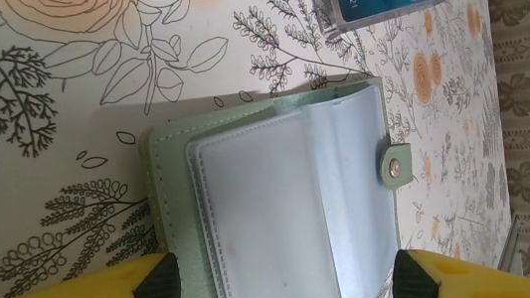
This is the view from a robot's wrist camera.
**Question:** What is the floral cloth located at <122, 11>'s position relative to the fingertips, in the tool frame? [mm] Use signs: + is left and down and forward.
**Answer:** (42, -55, 34)

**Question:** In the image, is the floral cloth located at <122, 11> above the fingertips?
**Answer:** yes

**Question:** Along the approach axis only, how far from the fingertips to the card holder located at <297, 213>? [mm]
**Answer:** 39

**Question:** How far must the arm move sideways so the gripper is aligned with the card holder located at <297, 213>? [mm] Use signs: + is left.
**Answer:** -5

